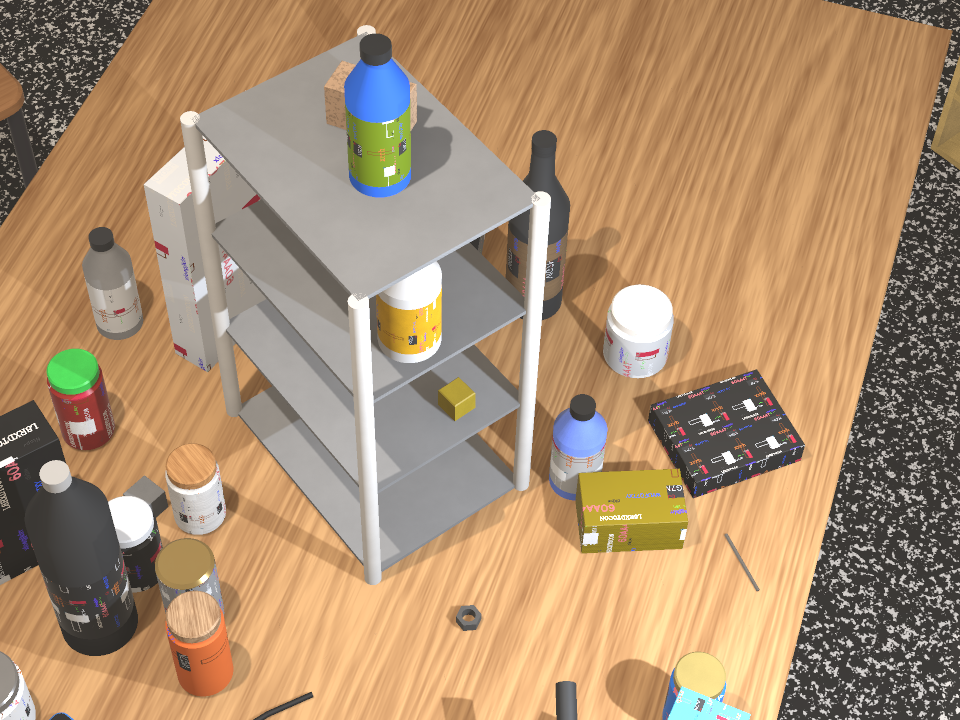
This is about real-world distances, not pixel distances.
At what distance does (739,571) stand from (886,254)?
55.8 centimetres

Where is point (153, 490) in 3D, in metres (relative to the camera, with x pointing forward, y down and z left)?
(2.133, 0.156, 0.390)

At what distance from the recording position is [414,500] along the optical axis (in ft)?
7.112

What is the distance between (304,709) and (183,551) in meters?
0.224

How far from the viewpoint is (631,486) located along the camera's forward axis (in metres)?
2.119

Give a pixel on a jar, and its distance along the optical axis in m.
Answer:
(195, 489), 2.062 m

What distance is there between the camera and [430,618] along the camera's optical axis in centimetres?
207.6

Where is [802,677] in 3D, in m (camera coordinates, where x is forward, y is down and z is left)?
(2.817, 0.501, -0.509)

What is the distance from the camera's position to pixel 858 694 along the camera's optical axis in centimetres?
280.1

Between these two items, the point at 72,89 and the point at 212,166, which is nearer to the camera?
the point at 212,166

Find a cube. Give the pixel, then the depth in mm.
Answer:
(456, 398), 2014 mm

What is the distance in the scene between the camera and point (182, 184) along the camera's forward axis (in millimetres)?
2050

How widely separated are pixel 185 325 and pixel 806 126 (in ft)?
3.130

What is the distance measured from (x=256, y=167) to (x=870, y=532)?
61.02 inches

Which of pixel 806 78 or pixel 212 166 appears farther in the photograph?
pixel 806 78

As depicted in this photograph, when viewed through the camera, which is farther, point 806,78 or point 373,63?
point 806,78

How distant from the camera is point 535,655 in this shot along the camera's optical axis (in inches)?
80.70

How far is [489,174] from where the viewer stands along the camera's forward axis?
5.908ft

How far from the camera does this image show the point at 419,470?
2194mm
